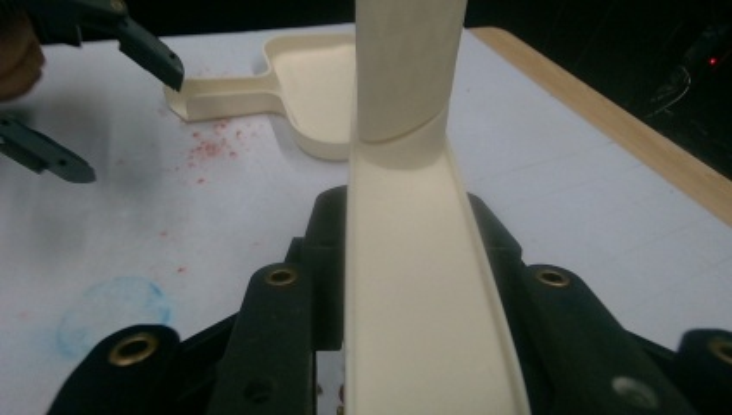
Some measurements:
From the surface at (202, 327) to the surface at (574, 90) it is 434 millimetres.
In the comparison between the surface at (202, 327) and the surface at (574, 90), the closer to the camera is the surface at (202, 327).
Checking the surface at (221, 139) against the surface at (37, 331), the one with less depth is the surface at (37, 331).
In this image, the depth of the surface at (506, 156) is roughly 299 millimetres.
Compared with the surface at (565, 298), the surface at (40, 123) is farther from the lens by 200 millimetres.
